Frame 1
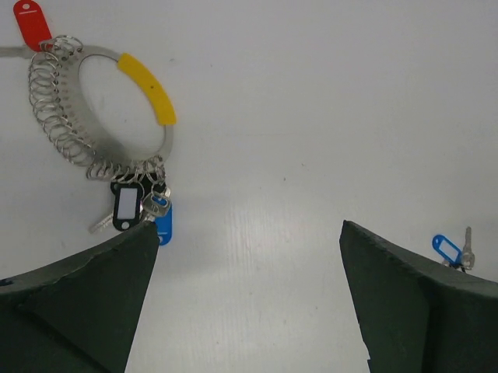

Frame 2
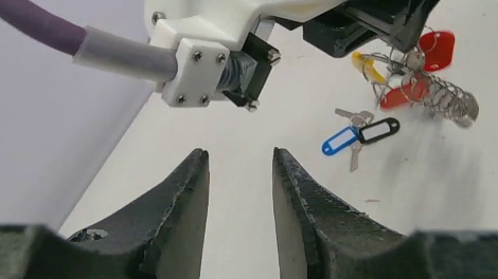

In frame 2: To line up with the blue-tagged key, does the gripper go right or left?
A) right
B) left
A
